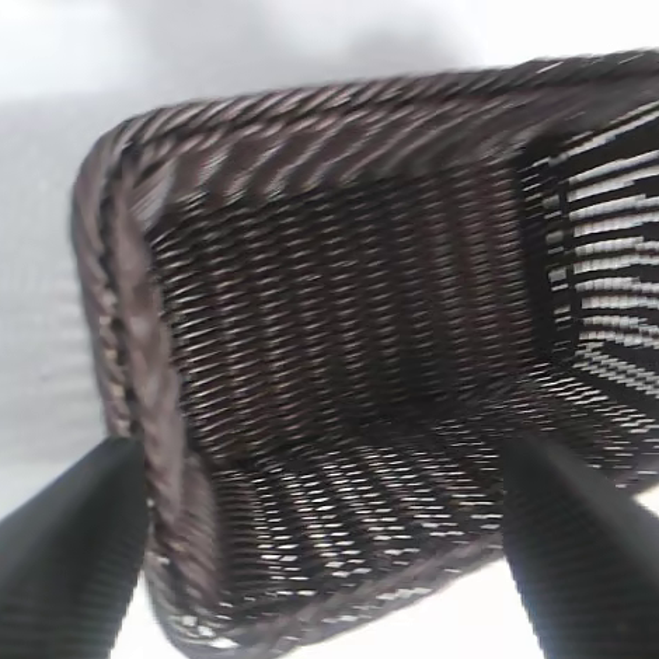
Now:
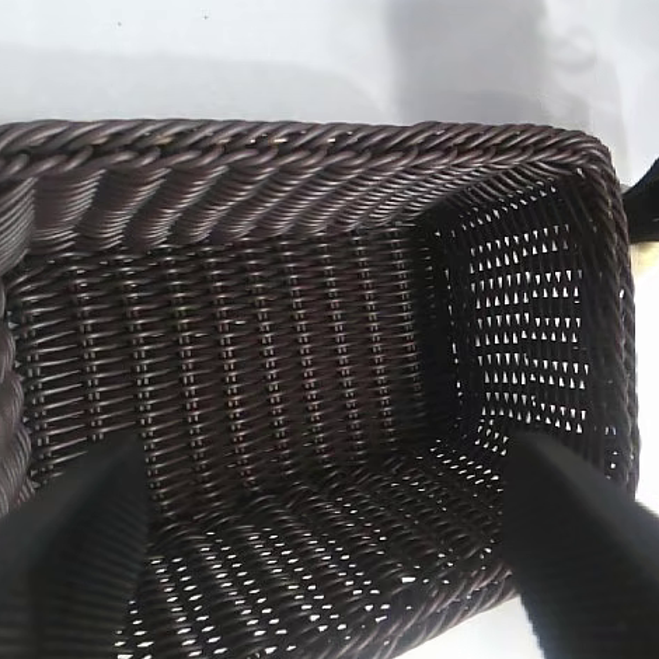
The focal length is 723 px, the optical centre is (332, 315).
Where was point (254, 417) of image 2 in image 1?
[367, 350]
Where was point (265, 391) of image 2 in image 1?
[376, 326]
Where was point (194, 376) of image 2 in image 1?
[311, 316]
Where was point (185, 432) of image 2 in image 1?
[306, 366]
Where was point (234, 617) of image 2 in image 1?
[365, 528]
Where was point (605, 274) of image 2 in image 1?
out of view
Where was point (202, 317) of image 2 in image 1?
[316, 261]
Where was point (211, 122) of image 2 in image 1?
[328, 87]
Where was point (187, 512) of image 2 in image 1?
[312, 435]
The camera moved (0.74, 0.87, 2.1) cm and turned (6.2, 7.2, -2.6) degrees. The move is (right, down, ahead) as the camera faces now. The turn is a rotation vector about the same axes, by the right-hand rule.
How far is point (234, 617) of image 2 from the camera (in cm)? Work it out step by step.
Match in image 1: (365, 528)
Lens distortion: small
Without the rotation = (365, 528) rotated by (-6.2, -7.2, 2.6) degrees = (261, 616)
Parallax in x = 261 - 234 = 27 px
Pixels from centre = 261 - 332 = -71 px
Depth = (focal length * move right - pixels from centre * move ahead) / parallax = (723 * 0.74 - (-71) * 2.1) / 27 = (535.02 - (-149.1)) / 27 = 684.12 / 27 = 25.3 cm
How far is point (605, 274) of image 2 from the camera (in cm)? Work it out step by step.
Match in image 1: out of view, so can't triangulate
Estimated depth: about 31.4 cm
